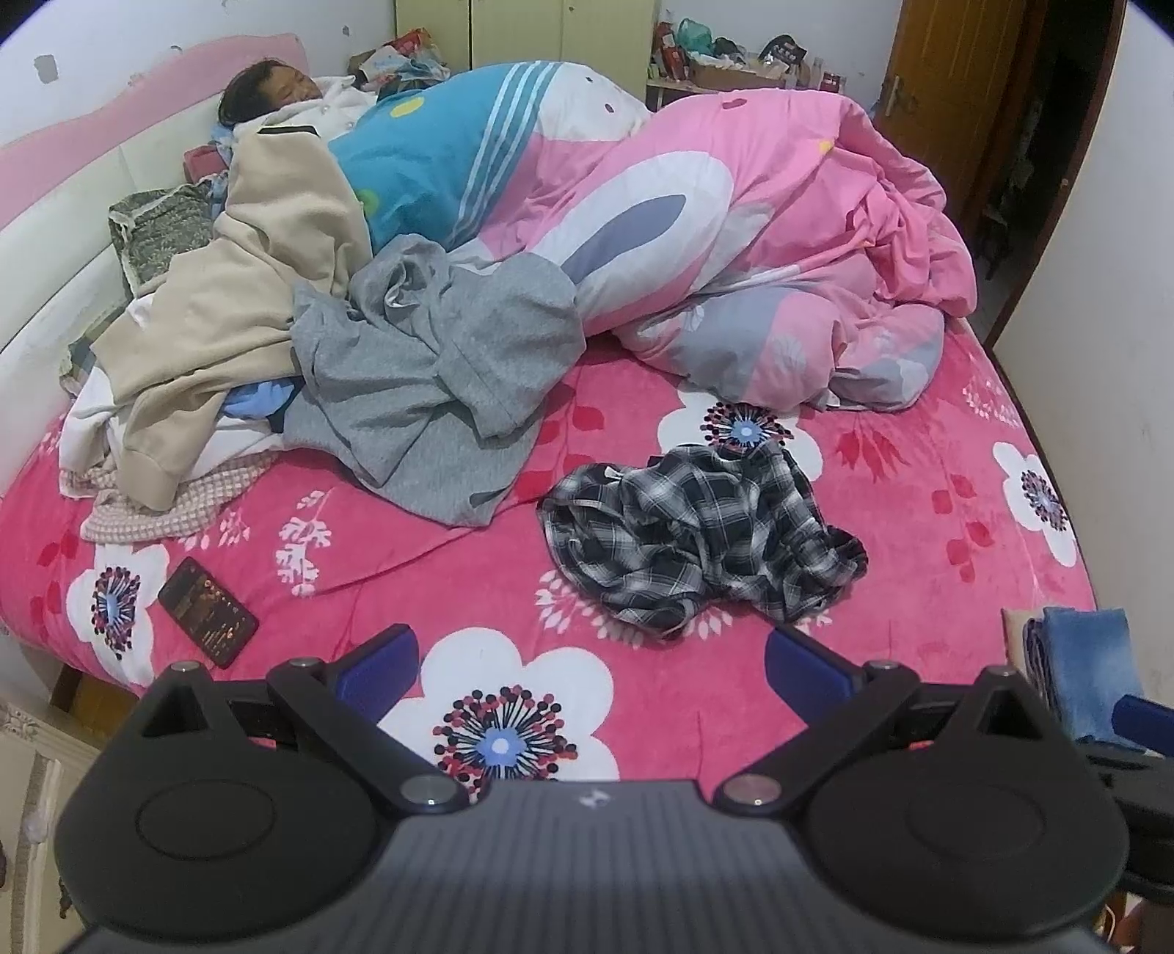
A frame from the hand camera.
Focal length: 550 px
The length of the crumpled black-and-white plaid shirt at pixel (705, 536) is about 32.1 cm.
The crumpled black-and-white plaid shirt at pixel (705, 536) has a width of 18.8 cm.
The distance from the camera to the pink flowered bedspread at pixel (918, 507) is 72.0 cm.
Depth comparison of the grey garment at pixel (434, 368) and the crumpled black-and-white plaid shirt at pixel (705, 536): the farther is the grey garment.
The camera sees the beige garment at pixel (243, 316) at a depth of 59.9 cm.
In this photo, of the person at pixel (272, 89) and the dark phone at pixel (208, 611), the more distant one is the person.
